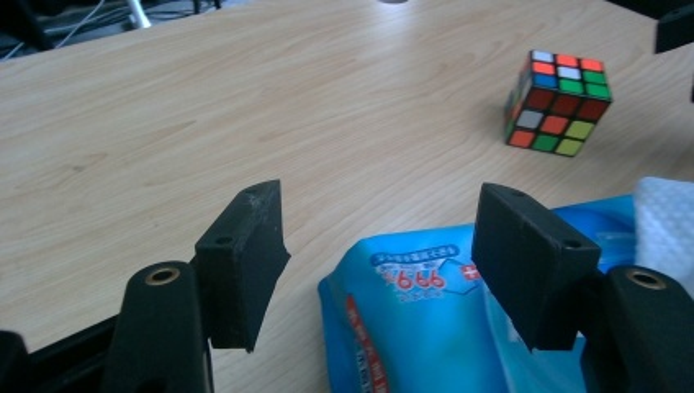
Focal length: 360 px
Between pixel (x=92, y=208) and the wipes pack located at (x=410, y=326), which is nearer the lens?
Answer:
wipes pack located at (x=410, y=326)
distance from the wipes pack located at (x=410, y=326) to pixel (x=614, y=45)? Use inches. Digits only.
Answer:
18.3
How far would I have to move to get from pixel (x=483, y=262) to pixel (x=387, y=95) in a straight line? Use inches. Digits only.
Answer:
10.5
